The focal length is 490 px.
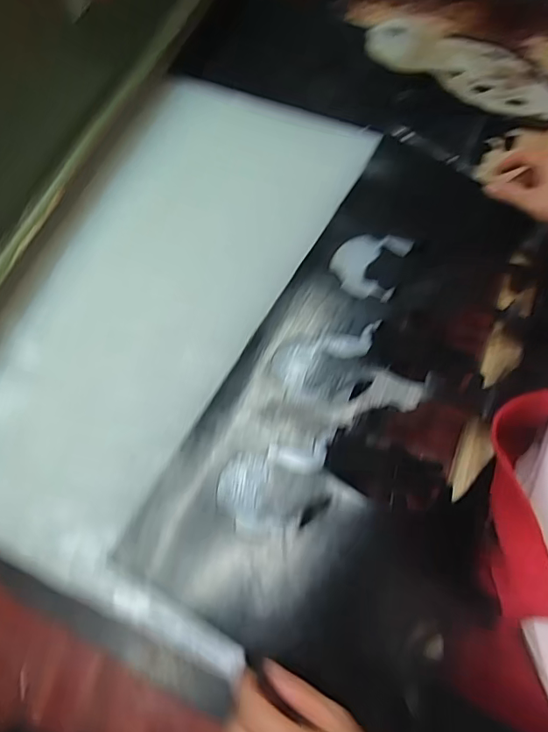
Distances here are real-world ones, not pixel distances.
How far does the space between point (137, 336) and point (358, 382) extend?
0.784ft

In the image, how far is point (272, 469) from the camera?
0.449 m

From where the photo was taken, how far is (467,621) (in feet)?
1.418

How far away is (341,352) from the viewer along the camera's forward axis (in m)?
0.499

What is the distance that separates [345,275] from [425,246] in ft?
0.292

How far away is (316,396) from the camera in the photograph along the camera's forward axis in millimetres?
481

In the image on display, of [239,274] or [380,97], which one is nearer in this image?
[239,274]

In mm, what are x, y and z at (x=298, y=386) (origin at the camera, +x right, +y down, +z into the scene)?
(23, 19, 485)

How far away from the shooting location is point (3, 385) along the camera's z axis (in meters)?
0.480

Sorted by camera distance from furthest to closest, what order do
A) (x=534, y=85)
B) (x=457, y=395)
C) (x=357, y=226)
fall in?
(x=534, y=85)
(x=357, y=226)
(x=457, y=395)

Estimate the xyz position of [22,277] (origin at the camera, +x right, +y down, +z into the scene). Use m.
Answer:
(-0.274, -0.097, 0.517)

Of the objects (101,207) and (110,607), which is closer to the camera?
(110,607)

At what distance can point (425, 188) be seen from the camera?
0.566 metres

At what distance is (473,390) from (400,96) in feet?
1.456

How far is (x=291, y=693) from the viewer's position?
354 mm

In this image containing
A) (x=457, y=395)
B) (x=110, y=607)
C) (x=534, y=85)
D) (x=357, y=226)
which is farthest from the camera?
(x=534, y=85)

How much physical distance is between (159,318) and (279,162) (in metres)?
0.252

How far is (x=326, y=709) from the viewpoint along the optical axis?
35.1 cm

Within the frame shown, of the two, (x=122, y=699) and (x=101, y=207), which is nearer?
(x=122, y=699)

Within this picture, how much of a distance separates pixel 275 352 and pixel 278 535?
0.570 ft

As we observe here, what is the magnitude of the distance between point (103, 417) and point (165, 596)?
0.567 ft

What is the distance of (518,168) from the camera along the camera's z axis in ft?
1.860

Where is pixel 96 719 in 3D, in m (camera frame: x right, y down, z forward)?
(-0.155, 0.307, 0.425)
